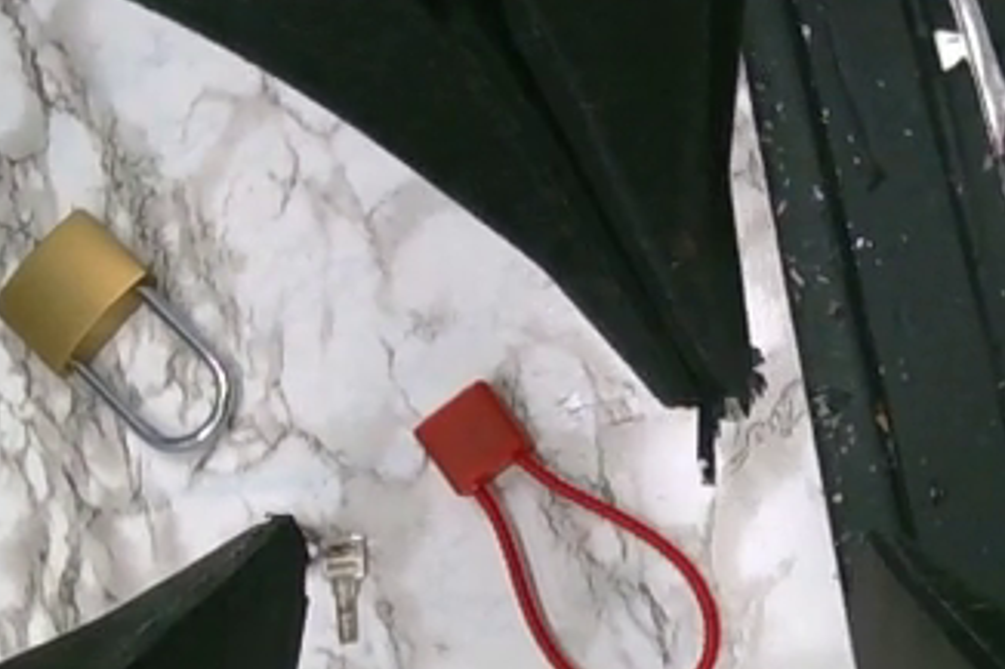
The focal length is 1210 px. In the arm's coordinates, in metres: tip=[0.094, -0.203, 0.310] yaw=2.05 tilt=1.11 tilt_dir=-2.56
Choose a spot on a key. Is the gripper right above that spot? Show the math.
Key: at (346, 559)
Where the gripper would land: (790, 641)
Offset right in the image ≈ -0.169 m
Offset up in the image ≈ 0.033 m
Image right, in the arm's axes = (cos(yaw), sin(yaw)) = (cos(2.05), sin(2.05)) = (-0.461, 0.887)
Image up, in the arm's axes = (-sin(yaw), cos(yaw)) = (-0.887, -0.461)
Move = offset right * image right + offset up * image up = -0.169 * (-0.461, 0.887) + 0.033 * (-0.887, -0.461) = (0.049, -0.165) m
New position = tip + move = (0.094, -0.203) + (0.049, -0.165) = (0.143, -0.368) m
Distance to move = sqrt(0.049^2 + (-0.165)^2) = 0.172 m
Lined up (within 0.02 m)? 0.172 >= 0.02, so no
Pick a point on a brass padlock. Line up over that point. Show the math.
Brass padlock: at (78, 288)
Where the gripper would land: (790, 641)
Offset right in the image ≈ -0.281 m
Offset up in the image ≈ 0.144 m
Image right, in the arm's axes = (cos(yaw), sin(yaw)) = (cos(2.05), sin(2.05)) = (-0.461, 0.887)
Image up, in the arm's axes = (-sin(yaw), cos(yaw)) = (-0.887, -0.461)
Move = offset right * image right + offset up * image up = -0.281 * (-0.461, 0.887) + 0.144 * (-0.887, -0.461) = (0.002, -0.316) m
New position = tip + move = (0.094, -0.203) + (0.002, -0.316) = (0.096, -0.519) m
Distance to move = sqrt(0.002^2 + (-0.316)^2) = 0.316 m
Lined up before the move (within 0.02 m)? 0.316 >= 0.02, so no
